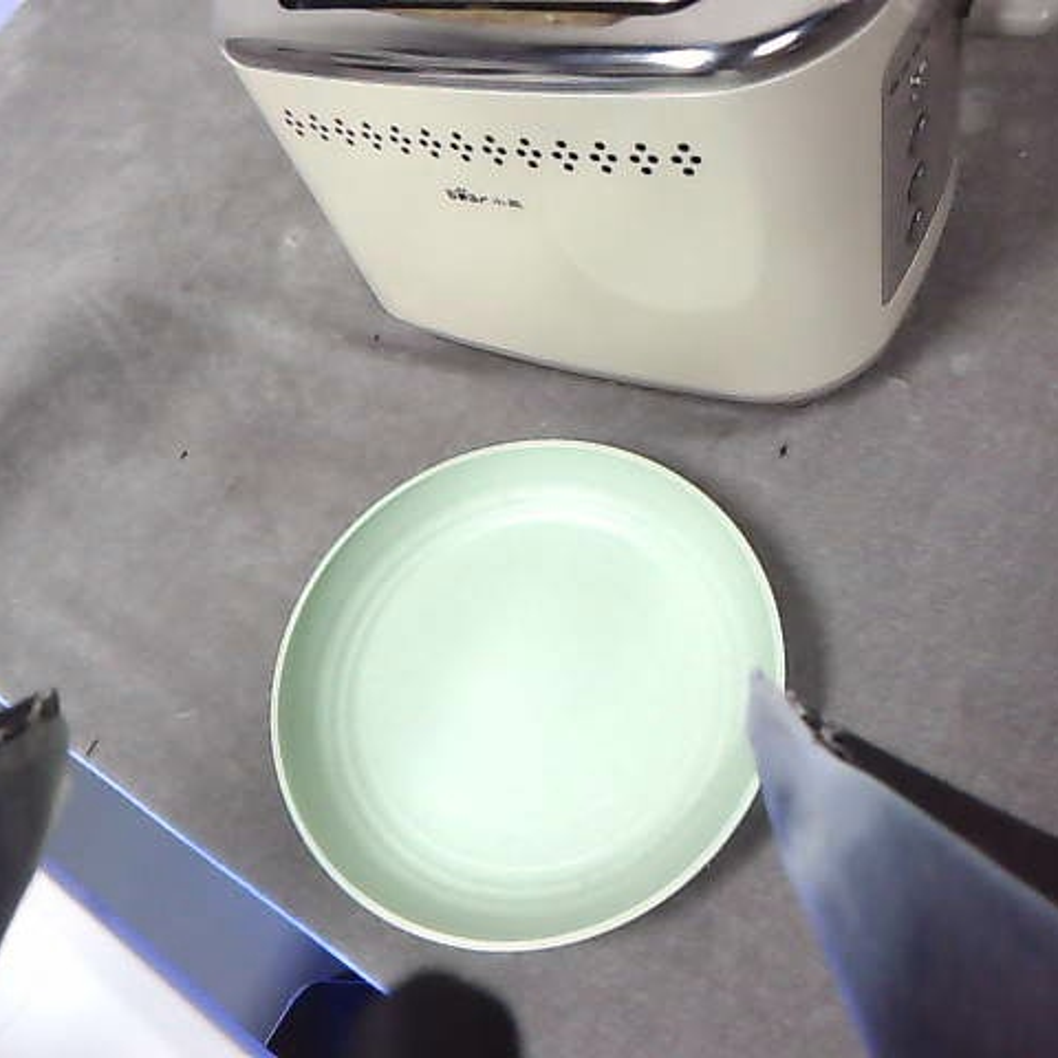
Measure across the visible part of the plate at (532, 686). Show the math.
Actual span ≈ 20.2 cm
Opposite edges: (459, 949), (588, 443)
Apparent span = √((588 - 459)² + (949 - 443)²) = 522 px
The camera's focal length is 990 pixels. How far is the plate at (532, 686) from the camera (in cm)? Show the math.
Depth = focal length · actual span / apparent span = 990 · 20.2 / 522 = 38.3 cm
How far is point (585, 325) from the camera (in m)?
0.402
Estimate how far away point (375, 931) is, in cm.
37.5
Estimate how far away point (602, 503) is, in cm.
41.8
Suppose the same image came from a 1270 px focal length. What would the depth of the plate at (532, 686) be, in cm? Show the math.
Depth = focal length · actual span / apparent span = 1270 · 20.2 / 522 = 49.1 cm
